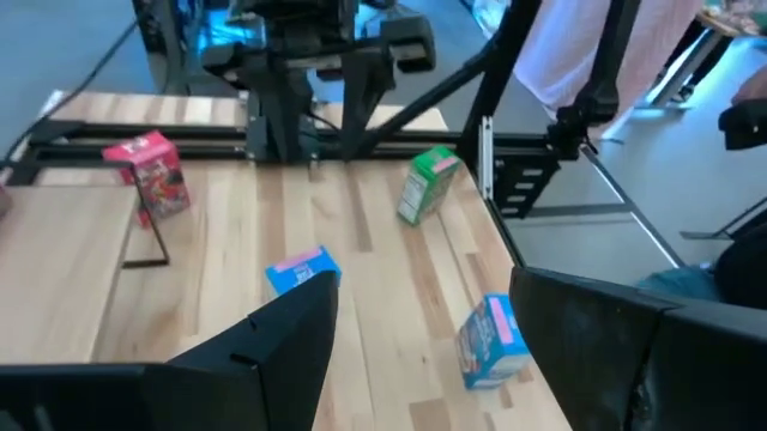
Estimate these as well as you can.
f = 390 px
claw alignment to the blue cereal box located at (494, 353):
11 centimeters to the right; 23 centimeters down.
the blue cereal box located at (494, 353) forward separation from the gripper tips along the gripper's axis:
26 centimeters.
